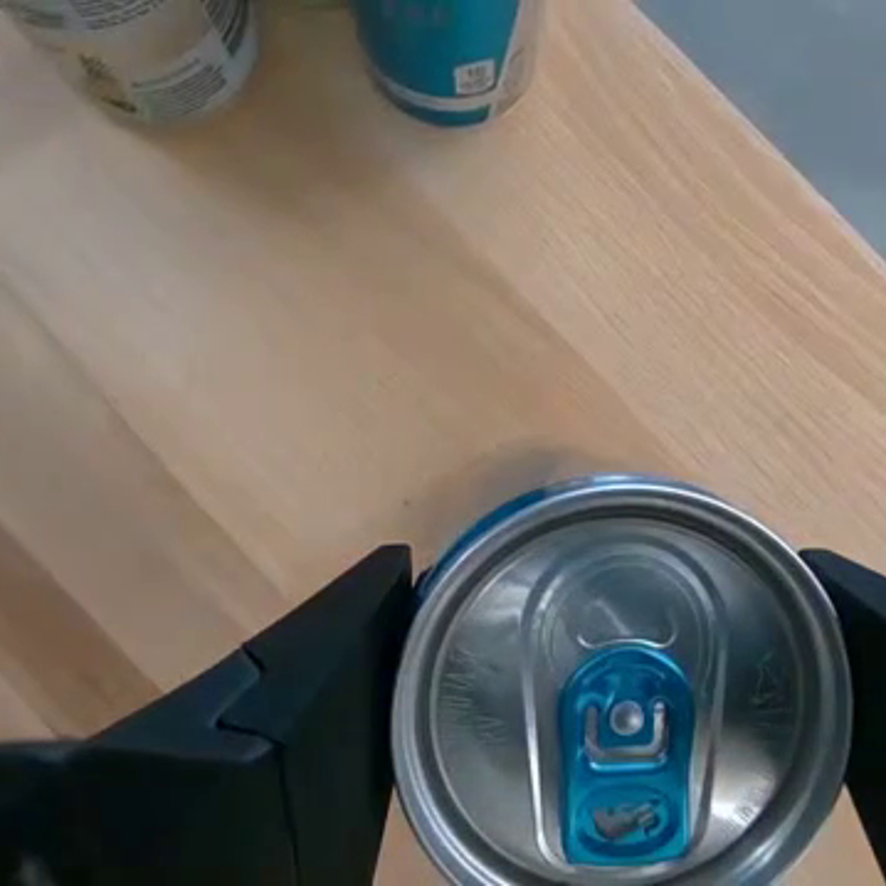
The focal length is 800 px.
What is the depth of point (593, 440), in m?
0.228
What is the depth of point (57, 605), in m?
0.352
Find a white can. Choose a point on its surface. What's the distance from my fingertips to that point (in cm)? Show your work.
Where the fingertips would meet: at (629, 577), depth: about 10.9 cm
White can: at (154, 55), depth: about 19.7 cm
Ahead = object depth - fingertip depth = 19.7 - 10.9 = 8.8 cm
Right of the fingertips: about -10.9 cm
Down from the fingertips: about -11.4 cm
Total distance = sqrt(ahead^2 + right^2 + down^2) = sqrt(8.8^2 + (-10.9)^2 + (-11.4)^2) = 18.1 cm
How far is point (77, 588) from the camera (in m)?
0.353
